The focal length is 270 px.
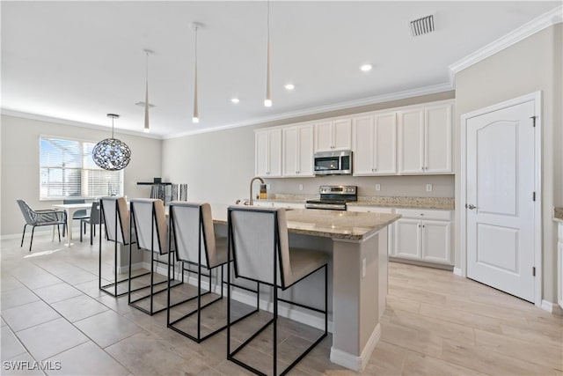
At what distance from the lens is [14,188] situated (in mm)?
5543

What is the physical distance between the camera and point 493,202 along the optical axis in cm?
302

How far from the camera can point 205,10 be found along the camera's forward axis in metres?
2.32

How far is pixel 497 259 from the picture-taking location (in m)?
2.98

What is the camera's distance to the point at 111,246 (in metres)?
4.96

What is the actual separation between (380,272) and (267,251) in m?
1.08

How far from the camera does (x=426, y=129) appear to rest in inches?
153

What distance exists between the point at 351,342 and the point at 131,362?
4.64 feet

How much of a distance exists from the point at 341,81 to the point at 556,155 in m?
2.49

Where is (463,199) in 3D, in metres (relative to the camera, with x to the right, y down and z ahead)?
(2.25, 0.14, 3.39)

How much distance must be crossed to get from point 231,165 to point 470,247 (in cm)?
495

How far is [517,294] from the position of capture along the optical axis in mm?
2770

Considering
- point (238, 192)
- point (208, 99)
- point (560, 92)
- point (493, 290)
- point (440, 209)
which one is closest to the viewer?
point (560, 92)

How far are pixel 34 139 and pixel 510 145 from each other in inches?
322

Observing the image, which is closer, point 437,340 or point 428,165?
point 437,340

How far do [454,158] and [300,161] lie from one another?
8.05ft

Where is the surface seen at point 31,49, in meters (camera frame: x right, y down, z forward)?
(-2.72, -1.50, 2.97)

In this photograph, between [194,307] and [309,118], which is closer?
[194,307]

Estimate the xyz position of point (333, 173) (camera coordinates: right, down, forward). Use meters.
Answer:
(0.89, -0.25, 4.64)

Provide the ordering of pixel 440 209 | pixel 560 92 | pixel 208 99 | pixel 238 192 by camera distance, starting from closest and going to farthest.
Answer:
1. pixel 560 92
2. pixel 440 209
3. pixel 208 99
4. pixel 238 192

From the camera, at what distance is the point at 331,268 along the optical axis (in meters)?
2.08

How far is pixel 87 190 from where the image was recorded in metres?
6.67

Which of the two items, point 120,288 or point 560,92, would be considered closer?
point 560,92
